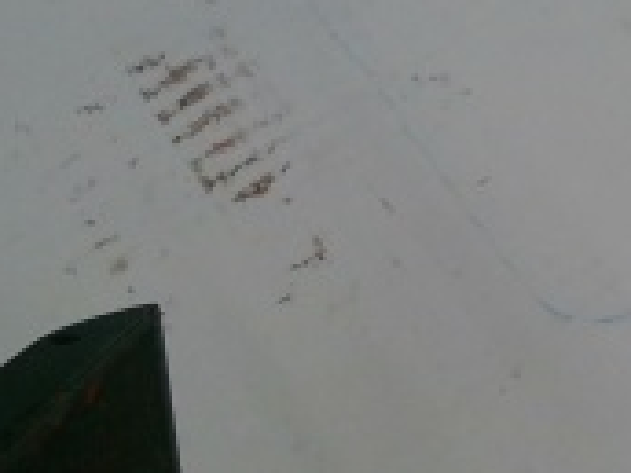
<question>How far away does the spot at (581,379) sit from the point where this was shot?
[1] 618 mm
[2] 413 mm
[3] 925 mm
[4] 276 mm</question>
<answer>4</answer>
<question>How far is the spot at (588,97) from me, looking through this camera?
[1] 323 mm
[2] 666 mm
[3] 1375 mm
[4] 156 mm</question>
<answer>1</answer>
<question>Check whether the distance from the camera to the spot at (434,20) is below 500 mm.
[1] Yes
[2] No</question>
<answer>1</answer>
<question>Give me the direct distance from the spot at (276,60) to the spot at (130,265).
[1] 23 mm
[2] 99 mm
[3] 47 mm</question>
<answer>2</answer>
<question>Looking at this photo, what's the depth of the spot at (379,441)?
[1] 30 mm
[2] 268 mm
[3] 62 mm
[4] 129 mm</question>
<answer>2</answer>
